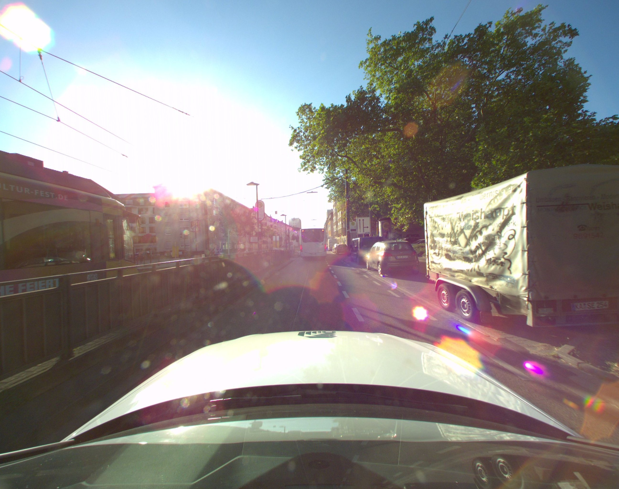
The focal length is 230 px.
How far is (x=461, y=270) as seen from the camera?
15.6ft

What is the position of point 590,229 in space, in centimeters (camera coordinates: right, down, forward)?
(389, -18, 326)

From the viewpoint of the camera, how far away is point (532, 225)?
330 centimetres

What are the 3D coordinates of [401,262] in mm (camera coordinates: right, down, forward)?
(3852, 817, 10177)

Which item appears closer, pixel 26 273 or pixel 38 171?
pixel 26 273

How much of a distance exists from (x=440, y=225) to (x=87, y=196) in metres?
8.55

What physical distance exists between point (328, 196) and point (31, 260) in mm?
34110

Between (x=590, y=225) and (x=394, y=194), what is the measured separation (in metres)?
18.1

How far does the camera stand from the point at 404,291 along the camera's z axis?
7.19 metres

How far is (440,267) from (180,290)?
5825 millimetres

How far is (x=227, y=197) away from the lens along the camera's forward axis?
198 feet

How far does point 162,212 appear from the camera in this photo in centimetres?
4753

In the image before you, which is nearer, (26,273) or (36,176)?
(26,273)

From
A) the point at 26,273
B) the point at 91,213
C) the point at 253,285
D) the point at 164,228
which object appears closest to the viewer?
the point at 26,273

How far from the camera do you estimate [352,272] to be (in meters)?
12.3

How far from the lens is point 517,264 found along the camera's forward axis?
3.45m

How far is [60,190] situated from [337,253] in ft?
95.5

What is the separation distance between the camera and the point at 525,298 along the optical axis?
10.9 feet

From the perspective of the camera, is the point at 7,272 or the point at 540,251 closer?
the point at 540,251

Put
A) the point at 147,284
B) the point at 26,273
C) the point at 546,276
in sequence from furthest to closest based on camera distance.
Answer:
the point at 26,273
the point at 147,284
the point at 546,276

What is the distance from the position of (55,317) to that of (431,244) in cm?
674

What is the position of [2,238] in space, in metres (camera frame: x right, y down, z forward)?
(-5.48, -0.08, 4.08)

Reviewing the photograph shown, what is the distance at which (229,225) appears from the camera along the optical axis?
3556 centimetres
